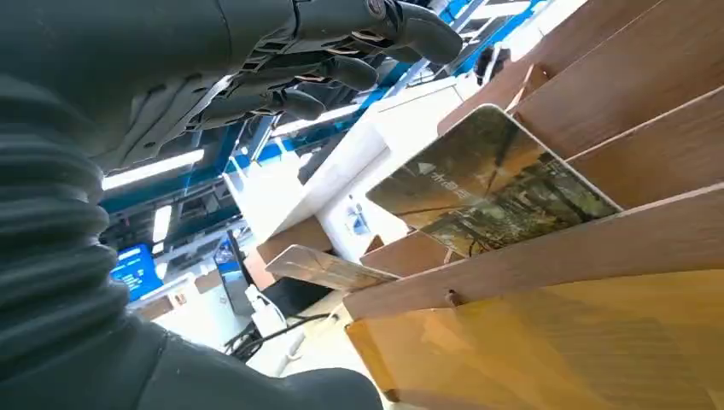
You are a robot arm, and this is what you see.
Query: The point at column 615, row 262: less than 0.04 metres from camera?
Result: no
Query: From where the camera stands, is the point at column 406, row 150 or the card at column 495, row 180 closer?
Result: card at column 495, row 180
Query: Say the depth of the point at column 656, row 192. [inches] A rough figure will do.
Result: 3
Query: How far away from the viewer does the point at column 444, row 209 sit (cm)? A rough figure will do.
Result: 9
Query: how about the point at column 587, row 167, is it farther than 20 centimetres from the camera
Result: no
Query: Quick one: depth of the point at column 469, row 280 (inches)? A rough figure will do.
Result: 4
